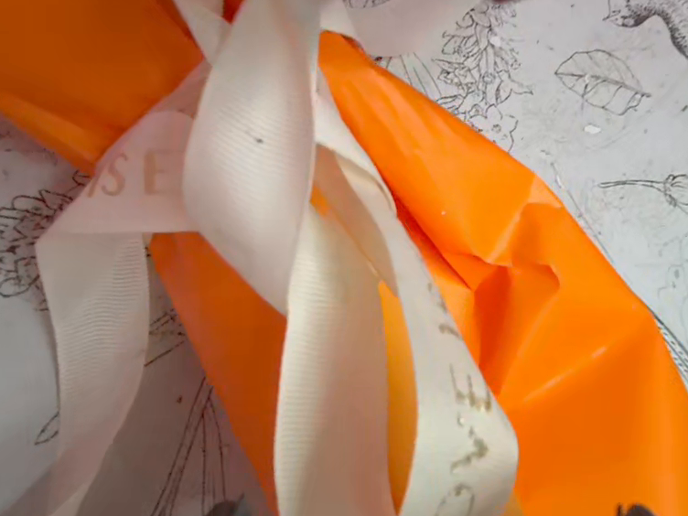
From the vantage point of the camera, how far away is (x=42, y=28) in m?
0.152

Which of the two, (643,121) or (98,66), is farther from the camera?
(643,121)

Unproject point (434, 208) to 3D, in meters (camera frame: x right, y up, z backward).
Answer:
(0.025, 0.013, -0.167)

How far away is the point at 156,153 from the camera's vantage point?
148 mm

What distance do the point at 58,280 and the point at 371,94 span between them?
9.8 centimetres

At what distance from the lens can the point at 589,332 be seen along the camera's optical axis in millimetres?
171

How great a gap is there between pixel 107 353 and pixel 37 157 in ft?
0.199

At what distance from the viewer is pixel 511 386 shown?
16.6 cm

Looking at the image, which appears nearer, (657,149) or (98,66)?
(98,66)

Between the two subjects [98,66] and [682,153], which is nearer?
[98,66]

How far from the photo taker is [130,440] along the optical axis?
0.585 ft

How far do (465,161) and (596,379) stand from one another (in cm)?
6.8

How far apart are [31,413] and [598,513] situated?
14.7cm

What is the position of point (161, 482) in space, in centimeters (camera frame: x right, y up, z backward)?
(-4.6, -5.4, -17.7)

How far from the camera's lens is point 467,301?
0.573 feet

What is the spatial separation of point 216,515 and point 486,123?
0.183 metres

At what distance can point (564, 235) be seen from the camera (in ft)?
0.575

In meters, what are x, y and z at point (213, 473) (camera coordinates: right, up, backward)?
(-0.033, -0.053, -0.180)

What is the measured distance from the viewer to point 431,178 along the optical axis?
6.57 inches

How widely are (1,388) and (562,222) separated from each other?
0.156m

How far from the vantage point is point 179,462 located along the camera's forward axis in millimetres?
179
